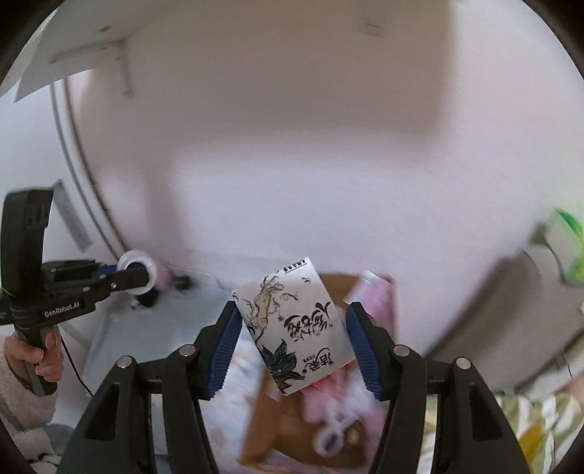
i need the depth for point <416, 171>
Answer:
I'd say 241 mm.
Is the camera more than 100 mm away from point <240, 147>? Answer yes or no.
Answer:
yes
Point <135, 364> or point <131, 134>, which one's closer?
Answer:
I'd say point <135, 364>.
Does point <216, 148> lie beyond 200 mm of the camera? Answer yes or no.
Answer:
yes
Estimate depth: point <303, 144>.
Answer:
About 257 mm from the camera.
What depth would a depth sensor at the camera report for point <190, 127>?
Answer:
264 mm from the camera.
Tell me how far it is between point <240, 147> and point <303, 144>.
Answer:
About 85 mm apart.
